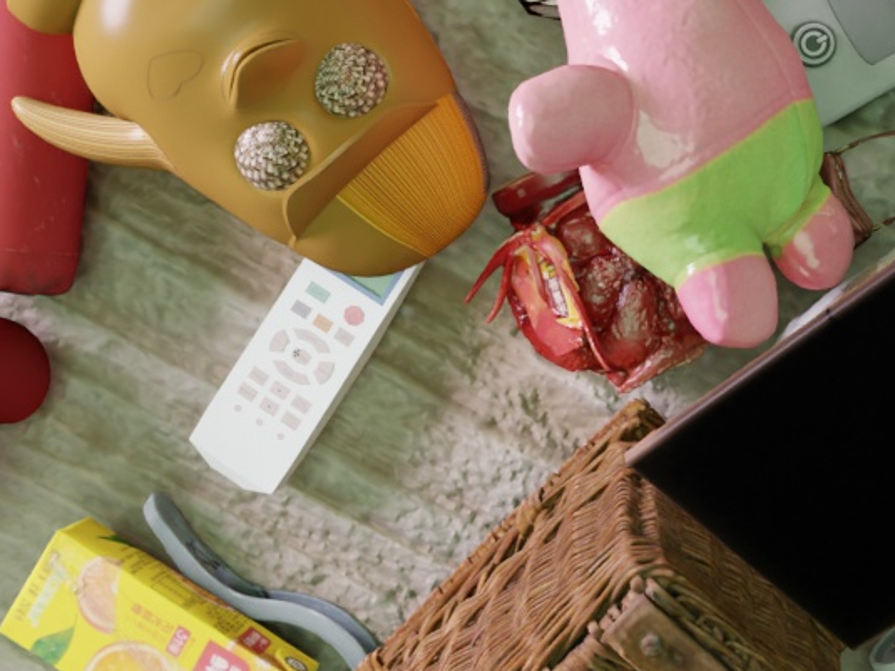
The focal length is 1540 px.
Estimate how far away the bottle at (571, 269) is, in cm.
70.0
